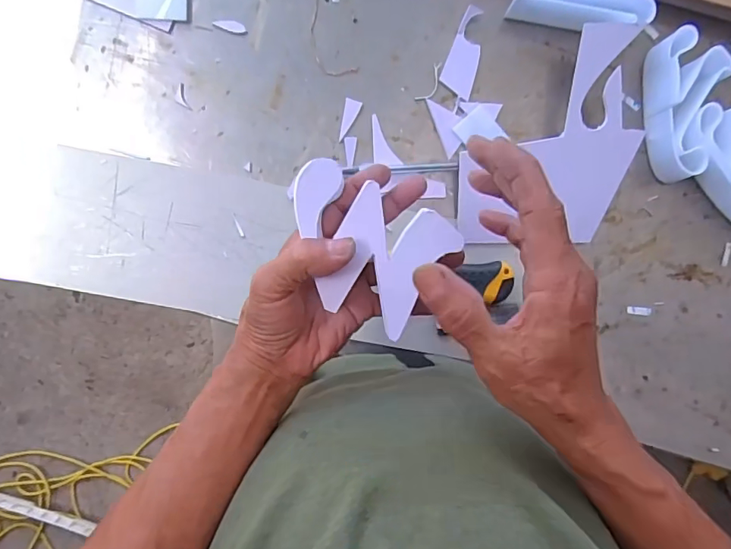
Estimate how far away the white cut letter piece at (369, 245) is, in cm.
30.8
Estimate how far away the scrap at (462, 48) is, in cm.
49.0
